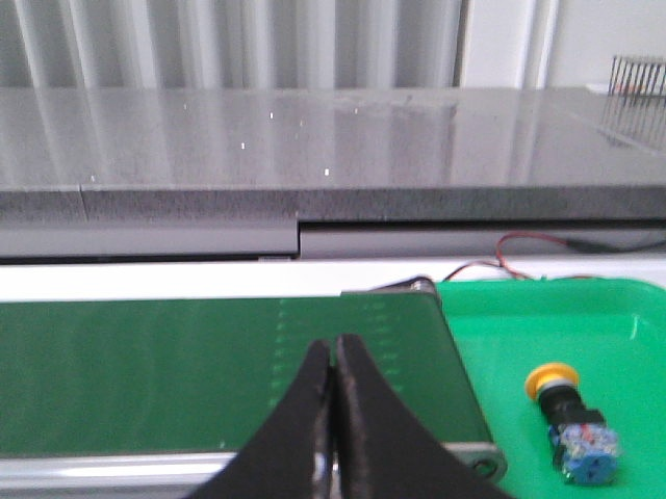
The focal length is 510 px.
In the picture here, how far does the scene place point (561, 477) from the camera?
33.3 cm

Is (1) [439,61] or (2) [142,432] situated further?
(1) [439,61]

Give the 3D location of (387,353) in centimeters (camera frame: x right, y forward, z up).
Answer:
(3.9, 34.3, -7.8)

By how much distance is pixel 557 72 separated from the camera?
1.078 metres

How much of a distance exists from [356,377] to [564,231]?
579 millimetres

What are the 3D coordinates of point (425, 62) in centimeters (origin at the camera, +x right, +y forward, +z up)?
(19.4, 104.9, 35.6)

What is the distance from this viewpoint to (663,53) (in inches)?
42.06

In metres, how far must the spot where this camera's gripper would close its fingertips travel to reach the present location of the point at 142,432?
0.211

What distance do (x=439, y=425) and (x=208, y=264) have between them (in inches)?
14.82

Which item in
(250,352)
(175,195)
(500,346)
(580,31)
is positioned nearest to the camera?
(250,352)

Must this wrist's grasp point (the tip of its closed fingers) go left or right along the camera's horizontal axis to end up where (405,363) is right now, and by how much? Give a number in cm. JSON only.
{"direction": "right", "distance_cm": 4.6}

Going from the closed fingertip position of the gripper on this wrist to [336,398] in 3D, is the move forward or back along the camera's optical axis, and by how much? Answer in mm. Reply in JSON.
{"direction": "back", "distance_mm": 28}

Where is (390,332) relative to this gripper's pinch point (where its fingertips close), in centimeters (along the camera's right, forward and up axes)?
(4.0, 24.7, -3.5)

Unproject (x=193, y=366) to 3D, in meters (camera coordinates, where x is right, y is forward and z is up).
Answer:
(-0.088, 0.331, -0.083)

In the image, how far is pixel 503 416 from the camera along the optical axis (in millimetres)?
381

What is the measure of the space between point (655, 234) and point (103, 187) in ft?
2.054

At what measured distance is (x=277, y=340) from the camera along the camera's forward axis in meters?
0.356

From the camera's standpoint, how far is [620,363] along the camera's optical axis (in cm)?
43.3

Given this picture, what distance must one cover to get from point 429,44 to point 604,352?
0.765 metres

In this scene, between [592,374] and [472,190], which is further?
[472,190]

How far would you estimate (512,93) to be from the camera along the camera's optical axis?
102.7 cm

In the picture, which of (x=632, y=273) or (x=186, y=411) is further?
(x=632, y=273)

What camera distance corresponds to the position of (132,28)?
97.0 centimetres

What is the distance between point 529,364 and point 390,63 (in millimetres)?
745

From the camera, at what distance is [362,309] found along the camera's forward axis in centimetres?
38.9

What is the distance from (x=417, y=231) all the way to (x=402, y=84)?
0.562 meters

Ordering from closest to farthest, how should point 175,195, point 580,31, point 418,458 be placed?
point 418,458 < point 175,195 < point 580,31
